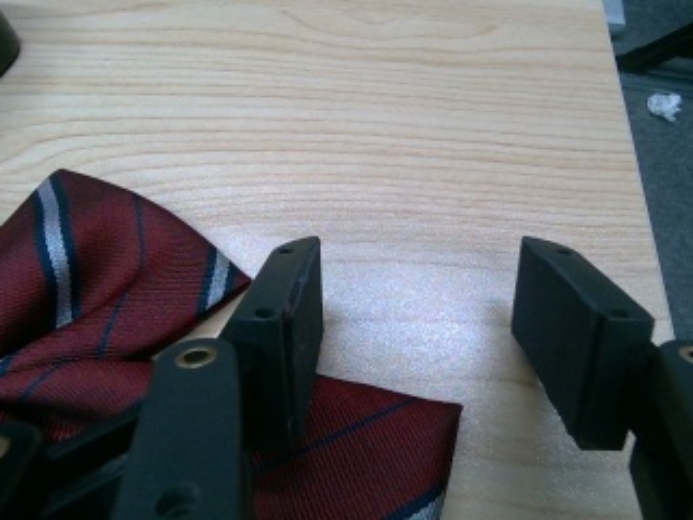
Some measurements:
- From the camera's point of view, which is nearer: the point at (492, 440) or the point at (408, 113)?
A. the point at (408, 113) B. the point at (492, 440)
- B
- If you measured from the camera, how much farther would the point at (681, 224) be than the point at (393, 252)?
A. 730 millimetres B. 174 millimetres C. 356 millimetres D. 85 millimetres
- A
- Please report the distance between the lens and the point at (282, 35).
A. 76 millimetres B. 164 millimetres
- B
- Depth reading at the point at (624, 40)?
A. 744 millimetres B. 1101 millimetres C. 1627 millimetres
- B
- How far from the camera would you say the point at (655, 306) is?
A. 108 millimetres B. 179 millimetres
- A
